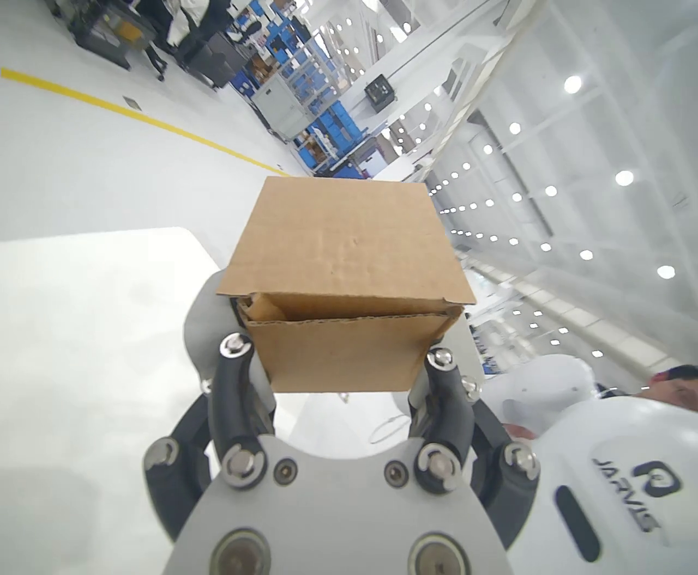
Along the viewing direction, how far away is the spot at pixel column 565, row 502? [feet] 0.7 feet.
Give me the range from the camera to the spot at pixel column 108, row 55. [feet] 6.5 feet.
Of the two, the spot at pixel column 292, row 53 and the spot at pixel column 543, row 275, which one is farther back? The spot at pixel column 543, row 275.
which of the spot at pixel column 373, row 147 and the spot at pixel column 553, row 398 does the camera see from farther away The spot at pixel column 373, row 147.
